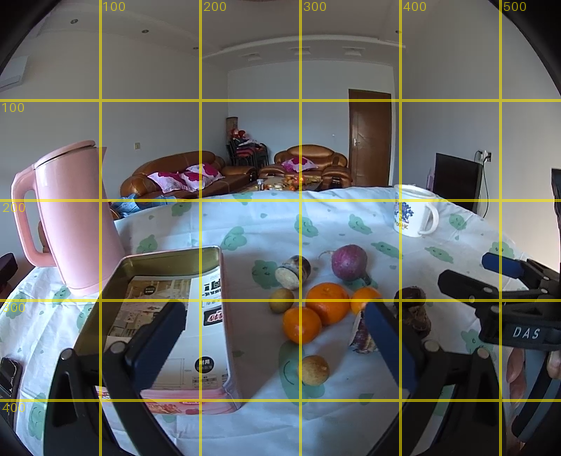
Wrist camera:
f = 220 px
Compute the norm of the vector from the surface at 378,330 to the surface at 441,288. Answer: About 8.7 centimetres.
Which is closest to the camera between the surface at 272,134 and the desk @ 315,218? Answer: The desk @ 315,218.
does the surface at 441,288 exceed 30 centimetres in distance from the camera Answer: No.
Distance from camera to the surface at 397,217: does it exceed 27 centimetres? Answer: Yes.
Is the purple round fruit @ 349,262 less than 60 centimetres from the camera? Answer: Yes.
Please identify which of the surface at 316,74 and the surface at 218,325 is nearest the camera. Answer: The surface at 218,325.
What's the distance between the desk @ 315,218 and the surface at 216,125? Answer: About 425.9 centimetres.
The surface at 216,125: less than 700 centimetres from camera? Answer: Yes.
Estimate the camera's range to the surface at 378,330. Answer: About 8.7 centimetres.
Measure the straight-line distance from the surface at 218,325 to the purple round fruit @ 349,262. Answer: About 17.3 centimetres.
